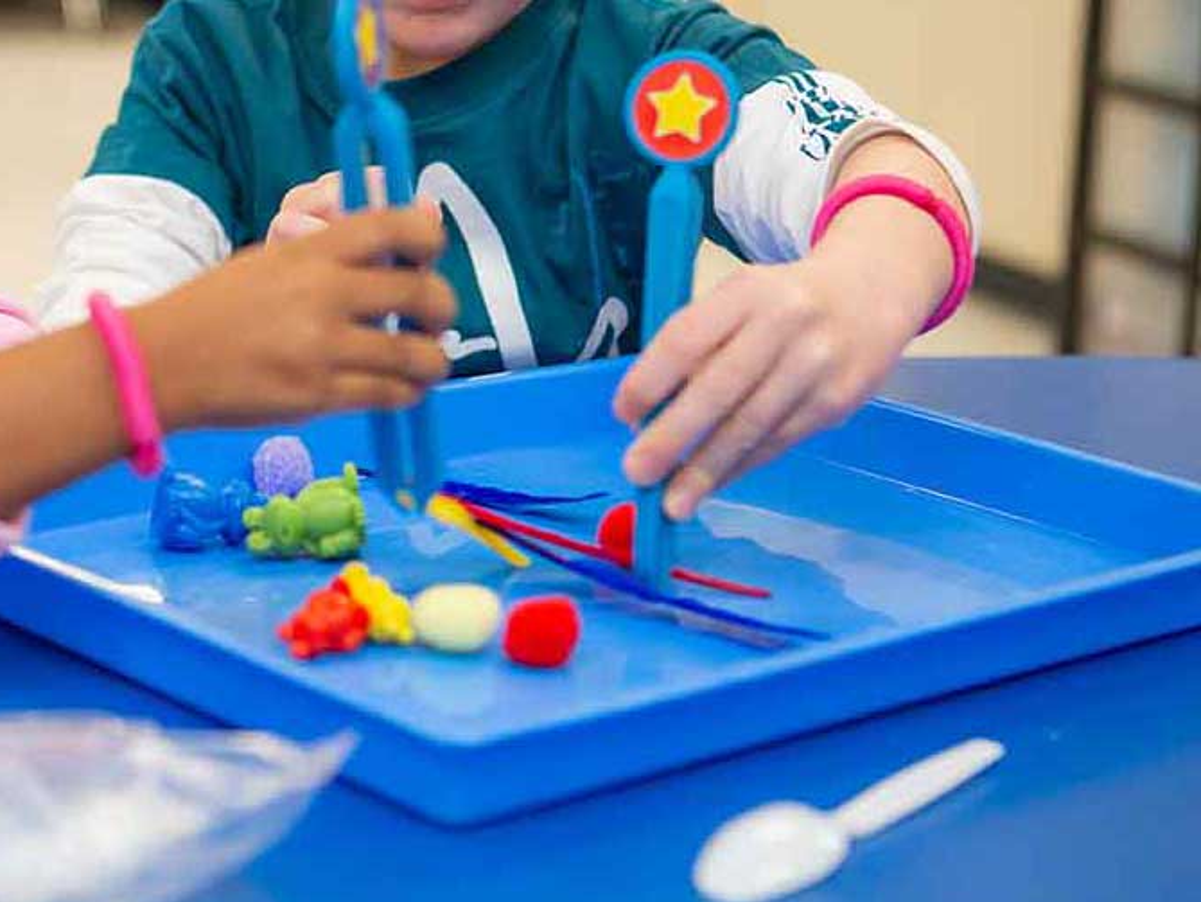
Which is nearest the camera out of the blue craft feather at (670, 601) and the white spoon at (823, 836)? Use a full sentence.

Between the blue craft feather at (670, 601) and the white spoon at (823, 836), the one more in the foreground is the white spoon.

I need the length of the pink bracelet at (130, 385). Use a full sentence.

At its longest, the pink bracelet at (130, 385) measures roughly 5.4 centimeters.

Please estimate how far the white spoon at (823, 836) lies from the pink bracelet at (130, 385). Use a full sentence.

Measured in 3D, the distance from the white spoon at (823, 836) to the pink bracelet at (130, 385) is 23.7 centimeters.

